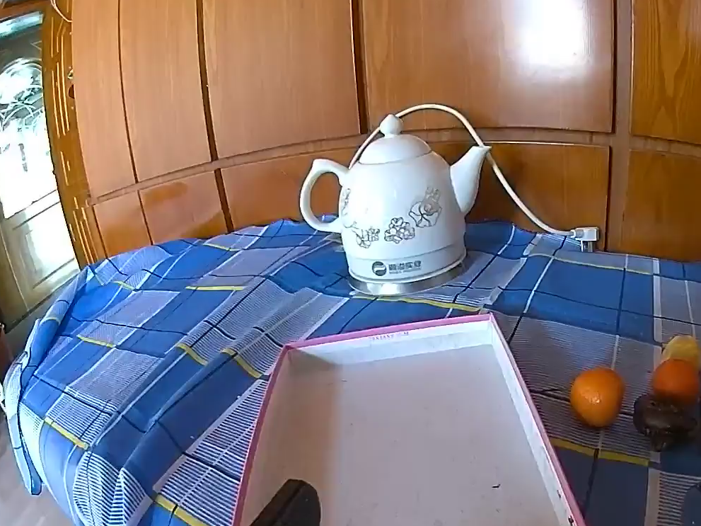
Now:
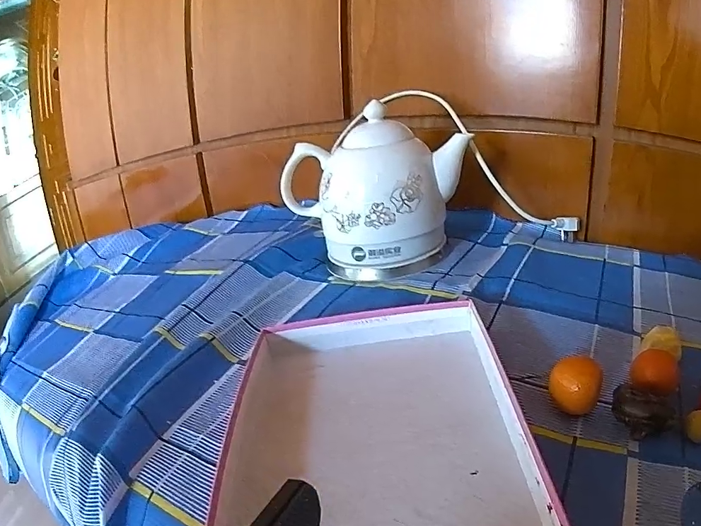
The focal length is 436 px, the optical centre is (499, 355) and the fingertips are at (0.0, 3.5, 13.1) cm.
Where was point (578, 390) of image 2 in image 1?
[599, 402]
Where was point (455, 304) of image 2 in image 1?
[476, 317]
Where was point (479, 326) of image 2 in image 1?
[500, 339]
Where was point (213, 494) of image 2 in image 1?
[236, 508]
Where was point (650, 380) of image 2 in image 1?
[671, 390]
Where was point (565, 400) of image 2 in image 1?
[586, 412]
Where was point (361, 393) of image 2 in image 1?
[382, 408]
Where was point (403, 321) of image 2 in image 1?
[424, 336]
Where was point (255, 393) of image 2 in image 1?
[277, 408]
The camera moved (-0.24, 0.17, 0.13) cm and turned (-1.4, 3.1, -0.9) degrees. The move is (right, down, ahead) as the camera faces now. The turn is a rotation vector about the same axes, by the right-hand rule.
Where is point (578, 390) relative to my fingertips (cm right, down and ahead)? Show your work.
In image 1: (599, 402)
Lens distortion: small
Corrected for the turn = (599, 402) rotated by (1.4, -3.1, 0.9) degrees = (574, 392)
Parallax in x = 574 - 578 = -4 px, too small to triangulate
Depth by eye: about 29.1 cm
Right of the camera = (x - centre x) * depth / focal length = (578 - 499) * 29.1 / 436 = 5.3 cm
Down from the camera = (y - centre y) * depth / focal length = (390 - 355) * 29.1 / 436 = 2.3 cm
Offset = (right, down, depth) - fingertips = (5.3, 2.3, 29.1) - (0.0, 3.5, 13.1) = (5.3, -1.2, 16.0) cm
Between the fingers? no
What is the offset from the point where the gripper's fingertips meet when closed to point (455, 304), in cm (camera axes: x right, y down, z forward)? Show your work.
In image 1: (476, 317)
Lens distortion: small
Corrected for the turn = (476, 317) rotated by (1.4, -3.1, 0.9) degrees = (453, 306)
Parallax in x = 453 - 455 = -2 px, too small to triangulate
Depth by eye: about 37.1 cm
Right of the camera = (x - centre x) * depth / focal length = (455 - 499) * 37.1 / 436 = -3.7 cm
Down from the camera = (y - centre y) * depth / focal length = (304 - 355) * 37.1 / 436 = -4.3 cm
Offset = (right, down, depth) - fingertips = (-3.7, -4.3, 37.1) - (0.0, 3.5, 13.1) = (-3.7, -7.8, 24.0) cm
Between the fingers? no
